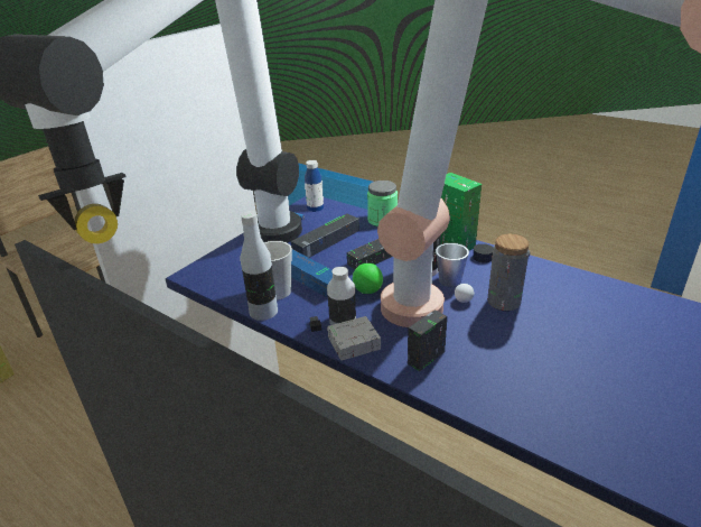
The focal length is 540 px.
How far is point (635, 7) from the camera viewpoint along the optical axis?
0.63 m

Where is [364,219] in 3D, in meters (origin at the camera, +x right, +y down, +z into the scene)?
(0.038, -0.121, 1.476)

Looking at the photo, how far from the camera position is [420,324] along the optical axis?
3.117 ft

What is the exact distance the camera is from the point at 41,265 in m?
0.93

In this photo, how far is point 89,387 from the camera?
109.6cm

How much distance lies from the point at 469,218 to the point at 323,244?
35.8 cm

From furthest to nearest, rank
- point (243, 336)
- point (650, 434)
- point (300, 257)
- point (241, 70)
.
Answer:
point (243, 336), point (300, 257), point (241, 70), point (650, 434)

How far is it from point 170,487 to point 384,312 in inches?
21.82

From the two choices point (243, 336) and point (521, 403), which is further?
point (243, 336)

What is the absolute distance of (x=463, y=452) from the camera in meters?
1.94

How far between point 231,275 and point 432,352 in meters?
0.53

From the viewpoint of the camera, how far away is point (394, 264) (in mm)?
1058

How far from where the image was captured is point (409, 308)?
3.518ft

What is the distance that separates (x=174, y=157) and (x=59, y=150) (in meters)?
0.71

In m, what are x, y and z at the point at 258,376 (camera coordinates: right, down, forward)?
(-0.113, 0.138, 0.658)

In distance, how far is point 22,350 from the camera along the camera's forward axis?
98.19 inches

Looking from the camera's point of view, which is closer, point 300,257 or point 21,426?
point 300,257
